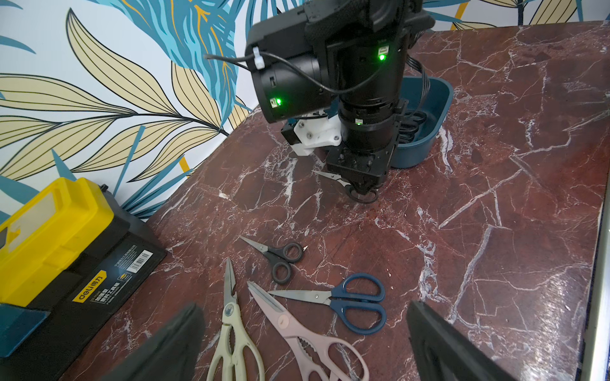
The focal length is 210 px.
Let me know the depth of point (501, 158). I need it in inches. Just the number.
12.7
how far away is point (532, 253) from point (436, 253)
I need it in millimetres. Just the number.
98
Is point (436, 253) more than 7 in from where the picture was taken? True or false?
True
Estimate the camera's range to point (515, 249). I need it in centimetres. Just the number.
25.6
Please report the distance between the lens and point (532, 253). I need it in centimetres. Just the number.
24.9
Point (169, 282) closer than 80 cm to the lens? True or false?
True
